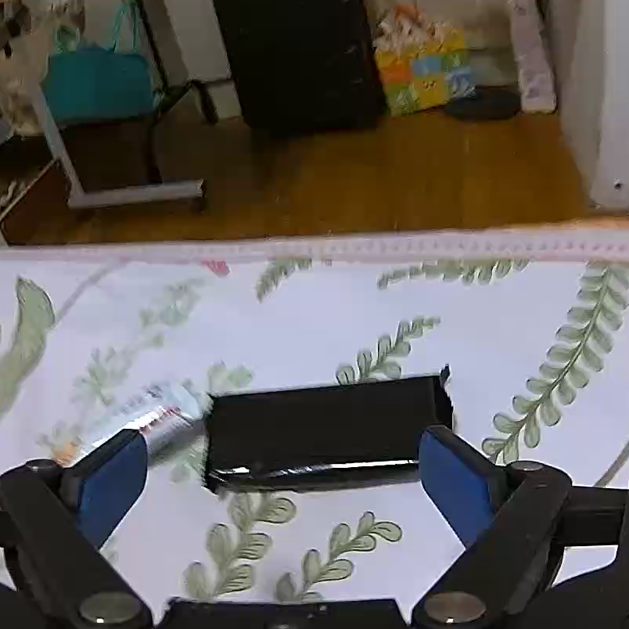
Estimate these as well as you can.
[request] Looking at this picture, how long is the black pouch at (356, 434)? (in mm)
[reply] 118
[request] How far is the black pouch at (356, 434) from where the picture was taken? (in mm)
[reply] 266
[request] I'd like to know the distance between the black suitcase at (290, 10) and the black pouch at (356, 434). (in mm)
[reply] 1302
